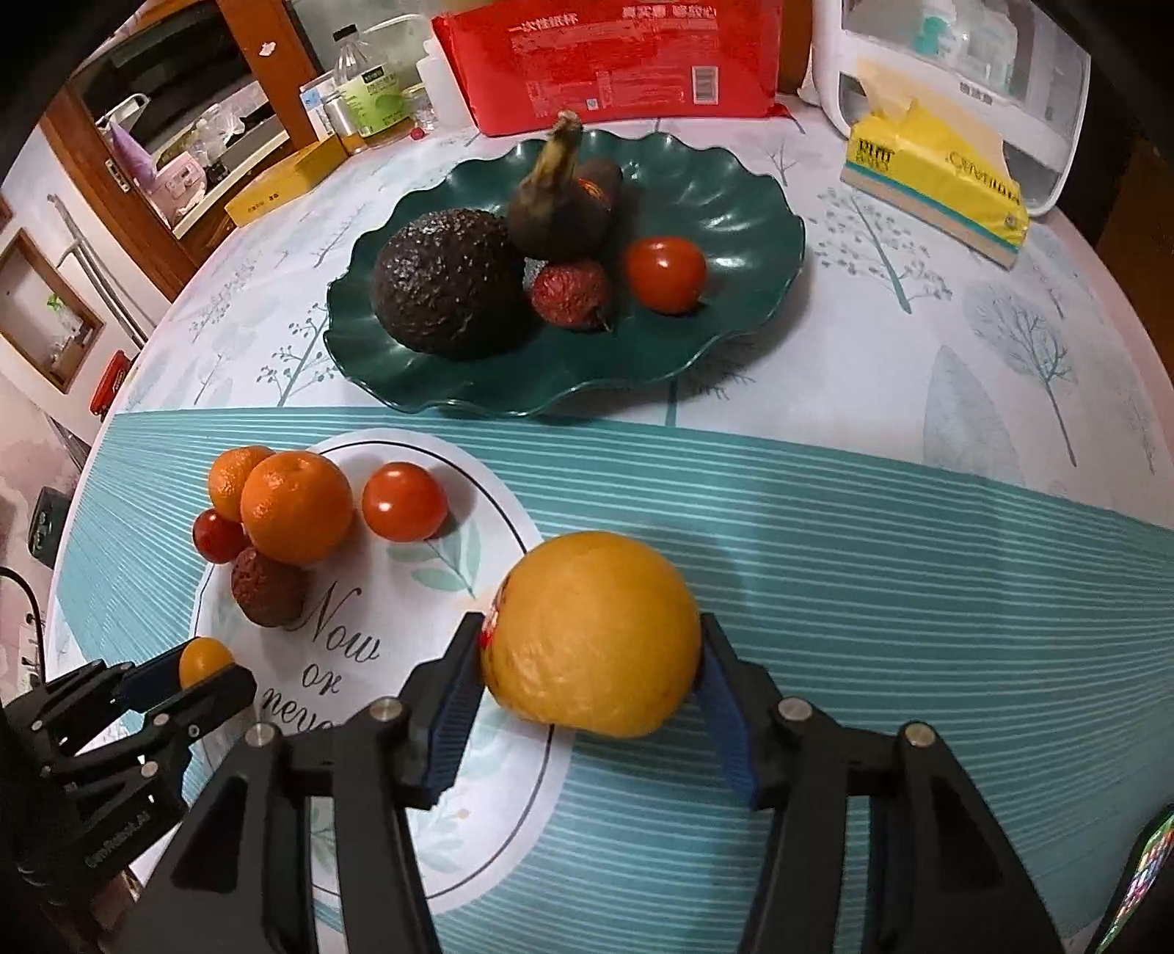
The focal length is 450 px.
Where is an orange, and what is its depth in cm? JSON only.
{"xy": [593, 632], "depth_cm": 9.1}
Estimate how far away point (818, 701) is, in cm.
11.3
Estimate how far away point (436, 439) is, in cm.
17.2
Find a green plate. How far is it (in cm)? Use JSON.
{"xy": [742, 219], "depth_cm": 18.2}
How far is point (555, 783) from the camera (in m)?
0.12
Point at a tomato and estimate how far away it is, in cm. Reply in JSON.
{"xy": [664, 273], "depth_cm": 15.2}
